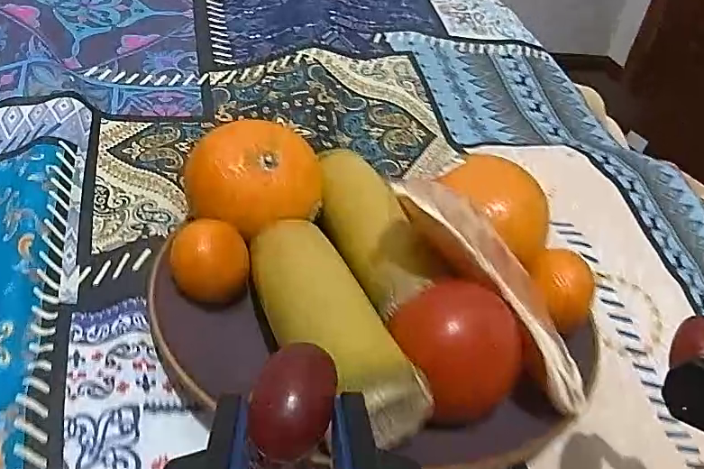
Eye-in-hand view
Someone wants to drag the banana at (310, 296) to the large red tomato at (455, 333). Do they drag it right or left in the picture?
Right
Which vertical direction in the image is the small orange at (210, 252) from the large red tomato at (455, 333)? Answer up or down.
Up
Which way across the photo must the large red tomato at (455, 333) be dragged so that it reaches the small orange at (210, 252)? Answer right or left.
Left
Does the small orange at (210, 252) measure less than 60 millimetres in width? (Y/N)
Y
